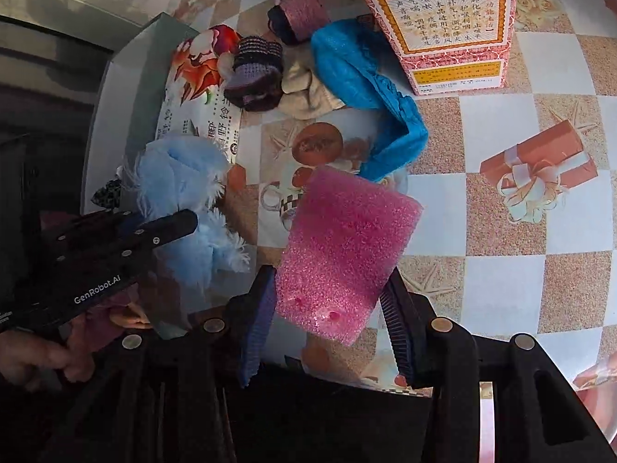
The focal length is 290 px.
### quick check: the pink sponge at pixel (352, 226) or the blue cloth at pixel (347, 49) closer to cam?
It looks like the pink sponge is nearer.

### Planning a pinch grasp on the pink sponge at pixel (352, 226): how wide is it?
Best guess: 1.7 in.

